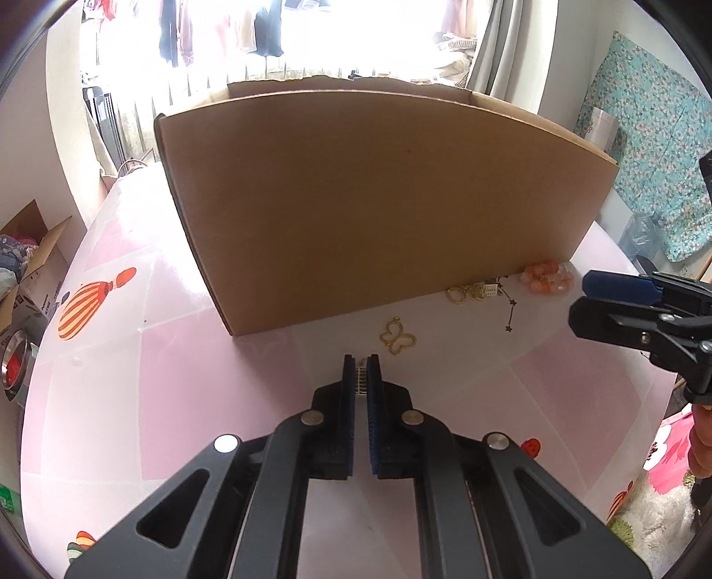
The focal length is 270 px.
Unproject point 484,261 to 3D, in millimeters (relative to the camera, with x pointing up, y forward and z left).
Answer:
(25, 173, -87)

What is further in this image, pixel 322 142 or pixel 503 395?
pixel 503 395

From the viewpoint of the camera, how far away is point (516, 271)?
0.199 metres

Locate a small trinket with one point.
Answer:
(361, 378)

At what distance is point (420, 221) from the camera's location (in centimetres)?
12.7

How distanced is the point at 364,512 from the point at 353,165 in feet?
0.477

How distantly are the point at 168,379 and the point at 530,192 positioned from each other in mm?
242

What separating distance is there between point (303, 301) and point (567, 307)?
211 millimetres

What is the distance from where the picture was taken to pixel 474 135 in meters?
0.096

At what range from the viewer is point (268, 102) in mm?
66

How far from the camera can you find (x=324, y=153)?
3.44 inches

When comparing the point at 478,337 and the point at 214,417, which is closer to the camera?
the point at 214,417

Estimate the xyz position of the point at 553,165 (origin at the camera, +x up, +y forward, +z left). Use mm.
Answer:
(81, 119, -119)

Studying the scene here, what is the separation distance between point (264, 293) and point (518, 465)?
0.129 m

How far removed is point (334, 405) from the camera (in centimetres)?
9.7

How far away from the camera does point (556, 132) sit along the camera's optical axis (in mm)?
186

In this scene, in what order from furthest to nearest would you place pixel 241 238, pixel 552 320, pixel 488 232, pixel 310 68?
pixel 310 68, pixel 552 320, pixel 488 232, pixel 241 238

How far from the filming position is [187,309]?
16.1 centimetres
